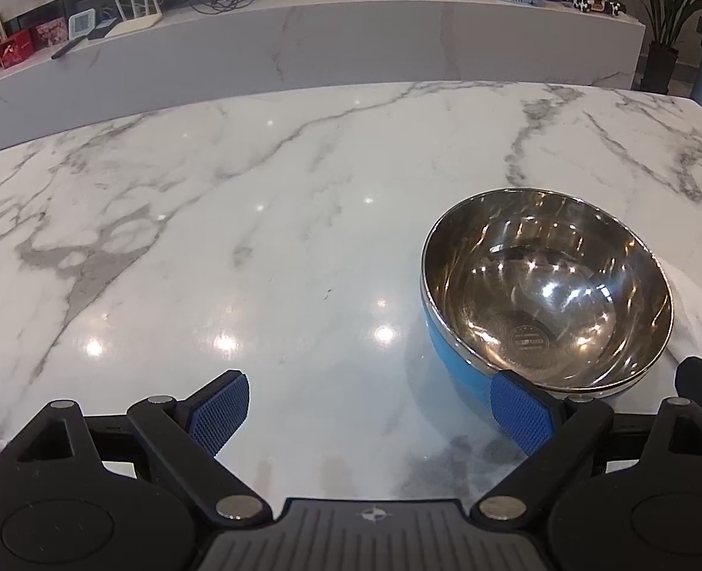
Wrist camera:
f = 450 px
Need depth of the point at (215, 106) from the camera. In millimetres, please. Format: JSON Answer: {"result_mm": 480}
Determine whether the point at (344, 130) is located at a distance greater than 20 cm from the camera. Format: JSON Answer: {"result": true}
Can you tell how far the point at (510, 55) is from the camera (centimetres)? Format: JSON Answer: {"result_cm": 127.2}
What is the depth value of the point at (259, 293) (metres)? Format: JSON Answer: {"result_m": 0.288}
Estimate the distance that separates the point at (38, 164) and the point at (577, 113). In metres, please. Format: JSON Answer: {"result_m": 0.648}
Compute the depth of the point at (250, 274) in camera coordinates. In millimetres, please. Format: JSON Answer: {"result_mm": 299}
